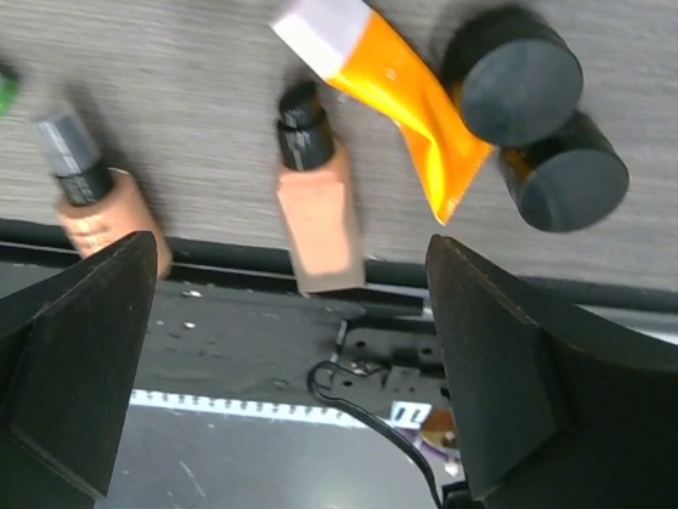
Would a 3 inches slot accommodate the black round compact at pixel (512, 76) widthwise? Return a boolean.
true

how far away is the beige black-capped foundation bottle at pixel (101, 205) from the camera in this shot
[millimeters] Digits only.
246

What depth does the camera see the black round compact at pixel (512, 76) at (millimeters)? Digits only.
201

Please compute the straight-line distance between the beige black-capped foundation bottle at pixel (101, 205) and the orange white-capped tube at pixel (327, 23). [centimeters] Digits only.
12.6

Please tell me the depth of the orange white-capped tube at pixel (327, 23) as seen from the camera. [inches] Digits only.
7.9

